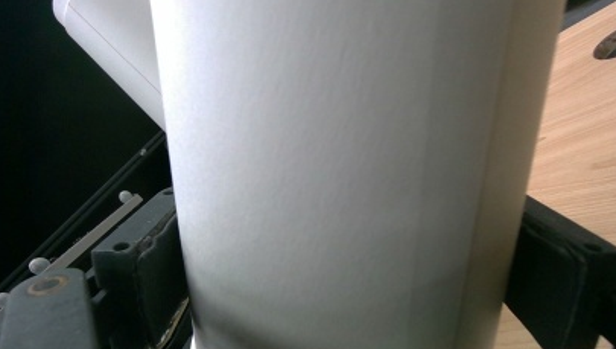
Relative to the camera, the surface at <417, 230> sits at a depth of 2.2 in.
The scene depth at the surface at <5, 215> is 41.5 in.
Of the pair the surface at <213, 285> and the surface at <142, 151>, the one farther out is the surface at <142, 151>.
From the lens, the surface at <38, 215> is about 43.4 in away.
From the lens, the surface at <251, 256> is about 2.4 in away.
The surface at <308, 307> has a depth from the camera of 2.4 in.
